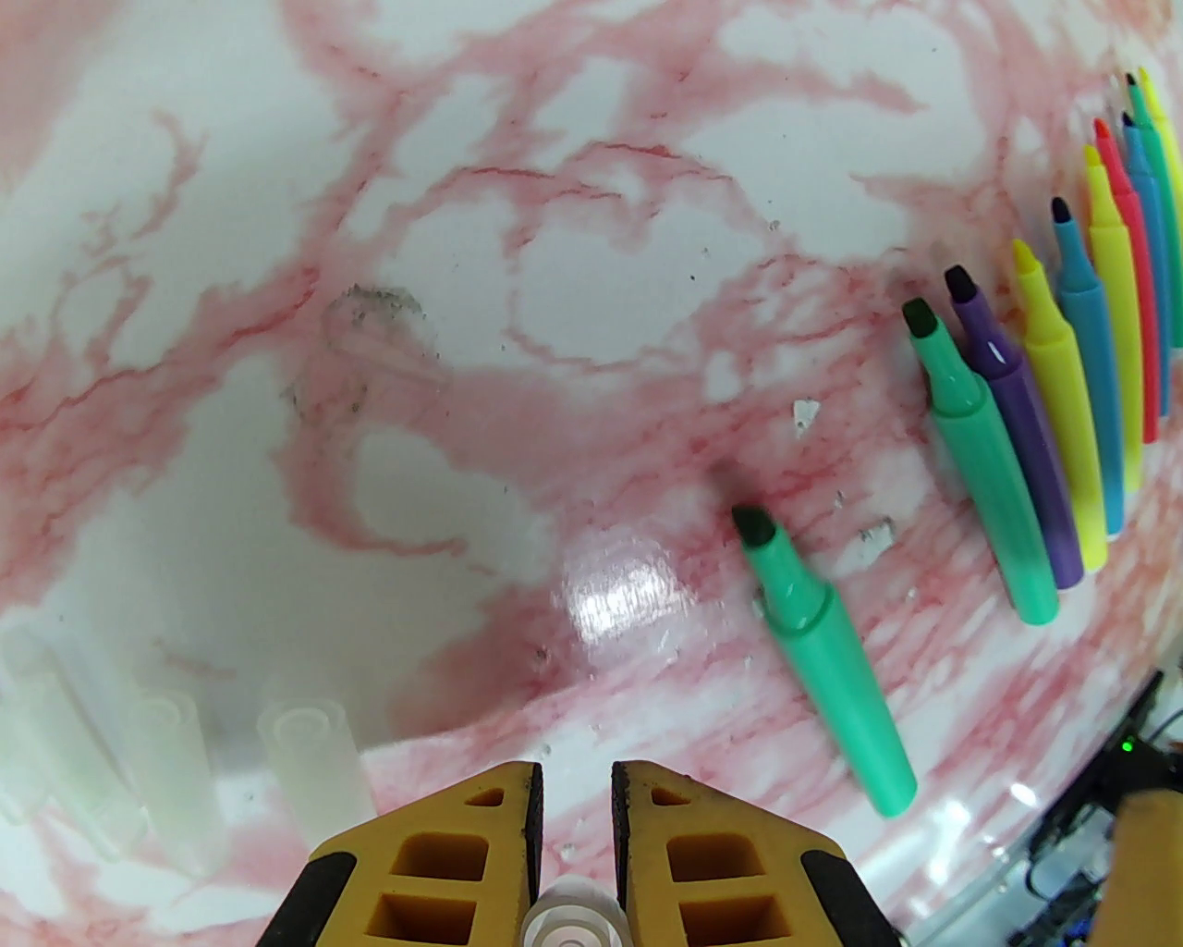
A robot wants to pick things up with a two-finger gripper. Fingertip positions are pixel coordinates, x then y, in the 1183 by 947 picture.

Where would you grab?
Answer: [[780, 747], [896, 639]]

